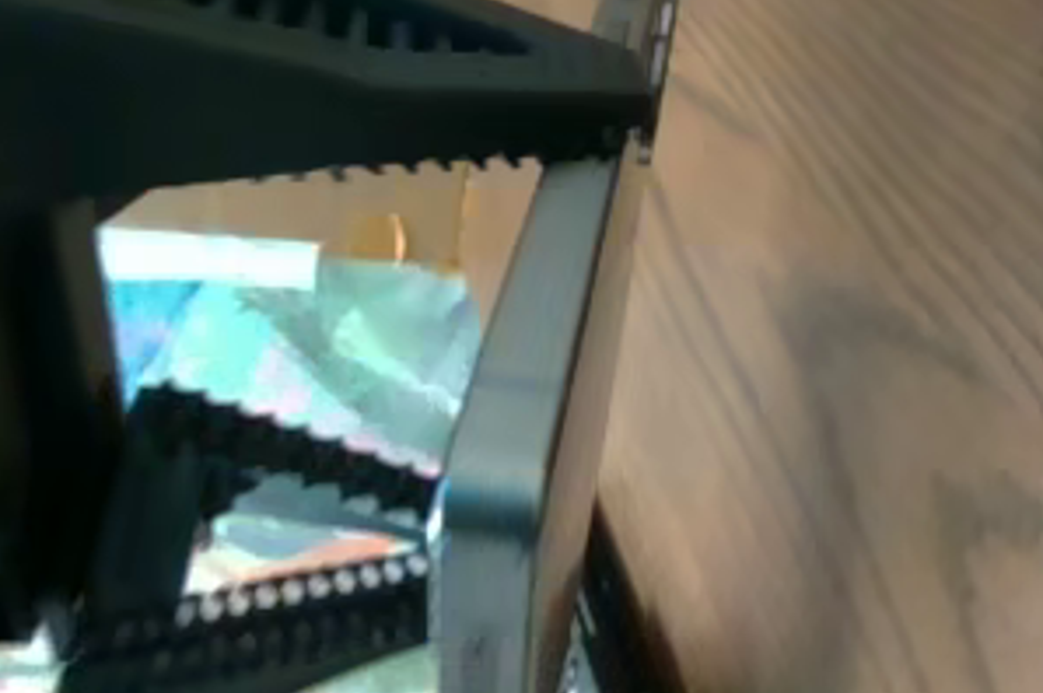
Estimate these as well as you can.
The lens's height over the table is 17.2 centimetres.
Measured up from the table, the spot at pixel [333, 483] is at 15.3 centimetres.
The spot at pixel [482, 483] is 15.3 centimetres above the table.
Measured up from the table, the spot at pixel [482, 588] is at 15.1 centimetres.
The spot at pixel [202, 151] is 17.4 centimetres above the table.
